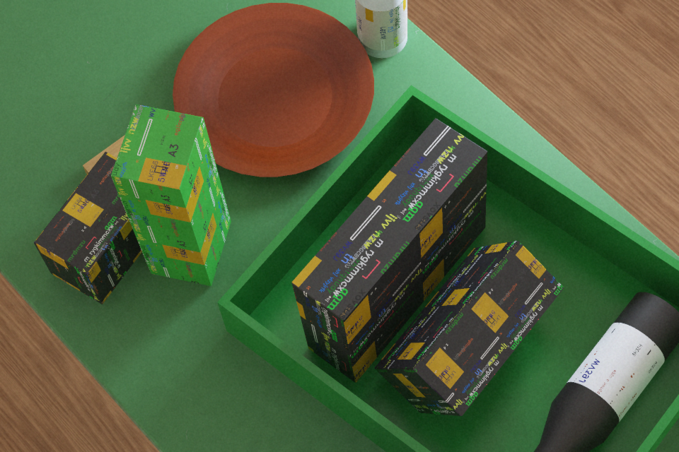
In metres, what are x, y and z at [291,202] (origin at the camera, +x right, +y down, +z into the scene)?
(-0.049, -0.024, 1.520)

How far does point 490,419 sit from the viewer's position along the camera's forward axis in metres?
1.407

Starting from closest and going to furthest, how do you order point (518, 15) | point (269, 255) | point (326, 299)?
point (326, 299) < point (269, 255) < point (518, 15)

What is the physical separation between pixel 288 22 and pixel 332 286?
40.4 cm

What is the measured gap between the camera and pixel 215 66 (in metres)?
1.584

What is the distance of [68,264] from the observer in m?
1.421

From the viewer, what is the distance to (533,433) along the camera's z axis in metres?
1.399

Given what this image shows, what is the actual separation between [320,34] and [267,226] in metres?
0.228

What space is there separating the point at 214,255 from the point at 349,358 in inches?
7.54

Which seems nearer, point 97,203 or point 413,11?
point 97,203

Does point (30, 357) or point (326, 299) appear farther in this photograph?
point (30, 357)

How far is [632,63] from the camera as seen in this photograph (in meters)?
2.380

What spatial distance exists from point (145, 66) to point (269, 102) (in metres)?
0.146

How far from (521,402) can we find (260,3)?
1.760ft

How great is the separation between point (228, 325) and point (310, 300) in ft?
0.509

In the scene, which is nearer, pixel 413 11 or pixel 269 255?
pixel 269 255

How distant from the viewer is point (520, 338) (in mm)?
1356

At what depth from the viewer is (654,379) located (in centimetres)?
141.6

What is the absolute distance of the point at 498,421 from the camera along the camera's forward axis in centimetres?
140.5

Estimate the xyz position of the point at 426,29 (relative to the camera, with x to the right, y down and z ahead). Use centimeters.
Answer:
(14.4, -32.5, 242.8)

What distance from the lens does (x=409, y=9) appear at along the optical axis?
2.446m

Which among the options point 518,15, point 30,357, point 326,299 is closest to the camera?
point 326,299

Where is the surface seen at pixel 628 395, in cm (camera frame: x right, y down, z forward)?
(26.7, 15.6, 136.0)
